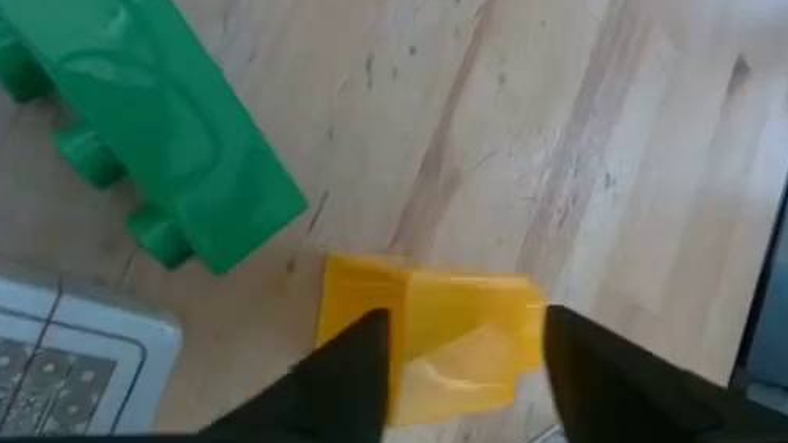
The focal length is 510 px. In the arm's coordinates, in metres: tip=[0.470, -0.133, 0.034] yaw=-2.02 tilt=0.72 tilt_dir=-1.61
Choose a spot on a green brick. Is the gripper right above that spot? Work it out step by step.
Green brick: pixel (122, 95)
Where the gripper would land: (464, 323)
Offset right in the image: about -0.063 m
Offset up in the image: about 0.041 m
Image right, in the arm's axes = (cos(yaw), sin(yaw)) = (cos(-2.02), sin(-2.02)) = (-0.434, -0.901)
Image up, in the arm's axes = (-sin(yaw), cos(yaw)) = (0.901, -0.434)
Move = offset right * image right + offset up * image up = -0.063 * (-0.434, -0.901) + 0.041 * (0.901, -0.434) = (0.064, 0.039) m
Goal = tip + move = (0.470, -0.133) + (0.064, 0.039) = (0.534, -0.094) m
Length of the move = sqrt(0.064^2 + 0.039^2) = 0.075 m
Lined up (within 0.02 m)? 0.075 >= 0.02, so no
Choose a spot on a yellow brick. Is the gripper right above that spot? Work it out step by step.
Yellow brick: pixel (432, 338)
Where the gripper would land: (464, 323)
Offset right in the image: about -0.011 m
Offset up in the image: about -0.001 m
Image right, in the arm's axes = (cos(yaw), sin(yaw)) = (cos(-2.02), sin(-2.02)) = (-0.434, -0.901)
Image up, in the arm's axes = (-sin(yaw), cos(yaw)) = (0.901, -0.434)
Move = offset right * image right + offset up * image up = -0.011 * (-0.434, -0.901) + (-0.001) * (0.901, -0.434) = (0.004, 0.010) m
Goal = tip + move = (0.470, -0.133) + (0.004, 0.010) = (0.474, -0.123) m
Length of the move = sqrt(0.004^2 + 0.010^2) = 0.011 m
Lined up (within 0.02 m)? 0.011 < 0.02, so yes
